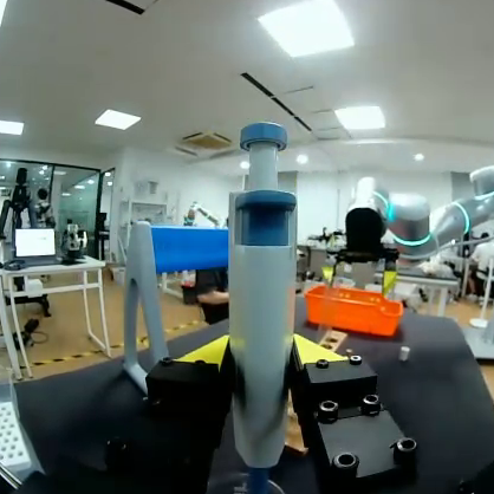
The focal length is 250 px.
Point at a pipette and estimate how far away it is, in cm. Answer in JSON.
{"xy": [261, 326], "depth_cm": 8.0}
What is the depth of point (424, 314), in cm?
74.2
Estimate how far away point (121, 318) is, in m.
2.365
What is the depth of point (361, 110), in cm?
263.4
